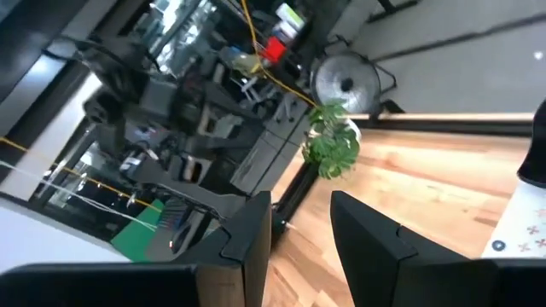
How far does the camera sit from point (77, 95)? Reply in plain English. 2.97 m, roughly.
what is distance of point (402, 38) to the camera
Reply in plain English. Point (402, 38) sits about 2.47 m away.
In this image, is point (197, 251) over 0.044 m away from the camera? yep
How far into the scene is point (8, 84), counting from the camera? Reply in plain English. Close to 2.66 m.
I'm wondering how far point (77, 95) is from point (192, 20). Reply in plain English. Roughly 1.54 m in a straight line.
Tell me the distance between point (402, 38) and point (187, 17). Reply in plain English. Around 2.43 m, point to point.
